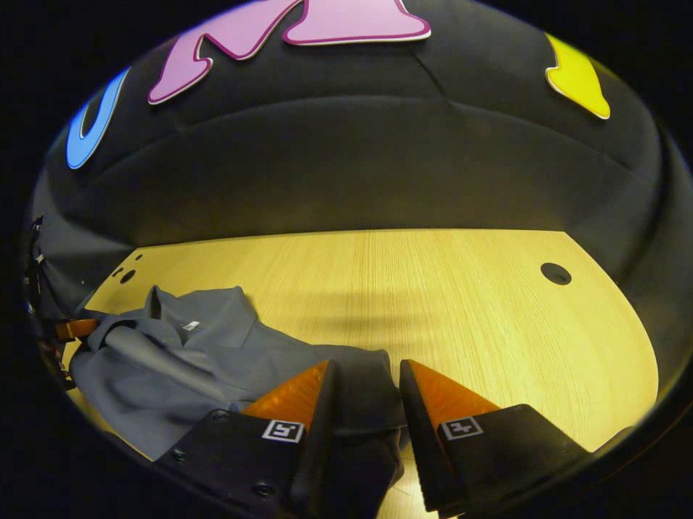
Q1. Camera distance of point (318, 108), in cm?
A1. 20.7

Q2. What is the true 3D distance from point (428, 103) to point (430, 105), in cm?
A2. 0.4

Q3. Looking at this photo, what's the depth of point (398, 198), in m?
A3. 0.314

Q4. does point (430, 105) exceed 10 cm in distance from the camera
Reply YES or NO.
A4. YES

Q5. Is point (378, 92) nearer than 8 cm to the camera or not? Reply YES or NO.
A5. NO

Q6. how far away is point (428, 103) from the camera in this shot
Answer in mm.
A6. 191

